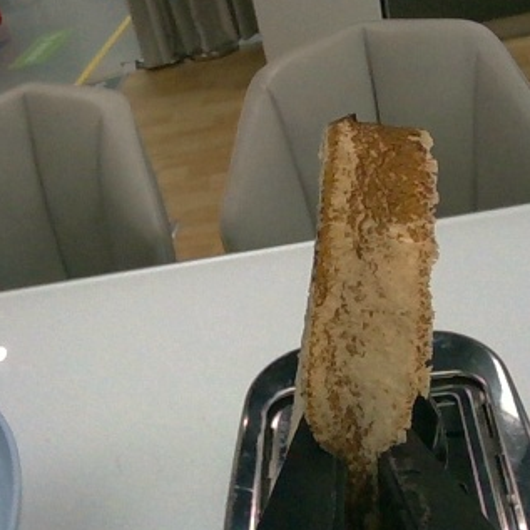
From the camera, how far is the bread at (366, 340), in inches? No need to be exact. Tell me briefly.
The estimated depth of the bread at (366, 340) from the camera is 4 inches.
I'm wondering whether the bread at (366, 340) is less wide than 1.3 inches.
yes
